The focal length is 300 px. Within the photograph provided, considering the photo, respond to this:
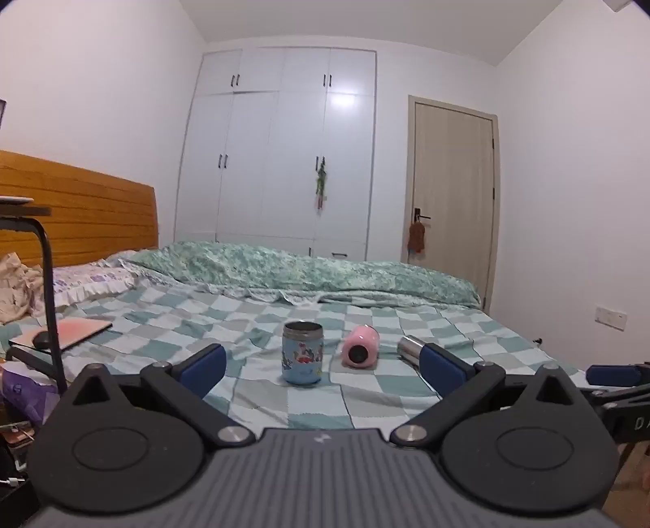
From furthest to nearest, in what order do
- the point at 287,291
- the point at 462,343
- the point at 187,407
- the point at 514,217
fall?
the point at 514,217
the point at 287,291
the point at 462,343
the point at 187,407

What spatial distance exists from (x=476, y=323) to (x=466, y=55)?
2.84 meters

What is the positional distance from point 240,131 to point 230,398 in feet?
8.26

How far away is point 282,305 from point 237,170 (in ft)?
5.68

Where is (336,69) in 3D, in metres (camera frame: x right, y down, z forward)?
(0.087, -1.860, 2.353)

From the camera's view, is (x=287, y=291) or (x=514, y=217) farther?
(x=514, y=217)

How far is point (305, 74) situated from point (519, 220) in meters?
2.28

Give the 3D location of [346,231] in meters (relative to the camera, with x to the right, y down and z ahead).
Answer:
(0.157, -0.324, 2.474)

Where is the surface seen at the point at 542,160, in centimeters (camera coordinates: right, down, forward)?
(164.4, -84.7, 178.3)

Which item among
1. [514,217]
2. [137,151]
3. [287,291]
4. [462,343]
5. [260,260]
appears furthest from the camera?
[514,217]

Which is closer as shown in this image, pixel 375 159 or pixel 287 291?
pixel 287 291

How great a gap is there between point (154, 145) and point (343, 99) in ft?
5.43

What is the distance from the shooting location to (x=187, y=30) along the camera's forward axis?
76.11 inches

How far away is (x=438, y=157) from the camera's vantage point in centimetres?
240.1

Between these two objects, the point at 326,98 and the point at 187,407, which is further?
the point at 326,98

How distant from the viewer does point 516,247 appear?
2.19 m

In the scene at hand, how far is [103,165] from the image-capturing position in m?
1.46

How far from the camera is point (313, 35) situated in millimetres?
2321

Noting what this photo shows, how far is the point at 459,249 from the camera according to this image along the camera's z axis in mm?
2460

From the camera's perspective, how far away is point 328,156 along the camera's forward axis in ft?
7.96

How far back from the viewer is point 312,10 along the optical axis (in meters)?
1.96

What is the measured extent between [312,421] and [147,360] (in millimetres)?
378

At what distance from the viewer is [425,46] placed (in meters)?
2.29
